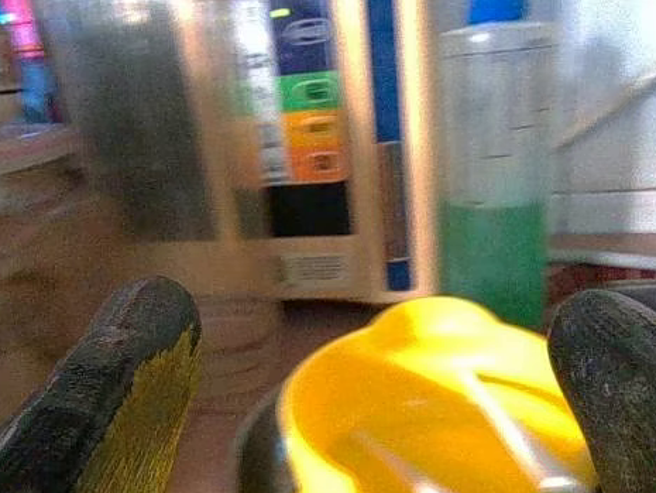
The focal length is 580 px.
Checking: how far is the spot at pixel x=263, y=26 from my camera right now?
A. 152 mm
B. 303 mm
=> B. 303 mm
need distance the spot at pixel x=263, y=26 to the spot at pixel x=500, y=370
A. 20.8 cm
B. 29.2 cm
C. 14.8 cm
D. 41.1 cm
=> A. 20.8 cm
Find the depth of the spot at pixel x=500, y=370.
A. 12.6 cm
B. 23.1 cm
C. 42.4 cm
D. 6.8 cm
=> B. 23.1 cm
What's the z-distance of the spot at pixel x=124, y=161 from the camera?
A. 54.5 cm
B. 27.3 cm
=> B. 27.3 cm
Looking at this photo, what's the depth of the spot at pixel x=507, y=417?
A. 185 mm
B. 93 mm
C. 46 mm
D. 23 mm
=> A. 185 mm
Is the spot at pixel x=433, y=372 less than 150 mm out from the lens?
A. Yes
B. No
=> B. No
